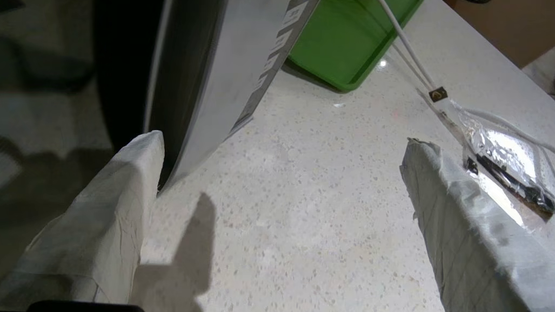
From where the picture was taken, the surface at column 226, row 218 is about 11.2 inches away.
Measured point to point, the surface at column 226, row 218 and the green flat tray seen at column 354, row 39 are 12.1 inches apart.
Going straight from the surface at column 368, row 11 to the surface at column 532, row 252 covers 19.2 inches.
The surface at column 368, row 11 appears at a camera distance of 20.0 inches.
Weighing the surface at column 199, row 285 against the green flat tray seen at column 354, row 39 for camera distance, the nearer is the surface at column 199, row 285.
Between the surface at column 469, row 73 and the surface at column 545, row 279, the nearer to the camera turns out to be the surface at column 545, row 279.
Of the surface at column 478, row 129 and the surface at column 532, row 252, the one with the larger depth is the surface at column 478, row 129.
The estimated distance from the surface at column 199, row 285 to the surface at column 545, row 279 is 8.6 inches.
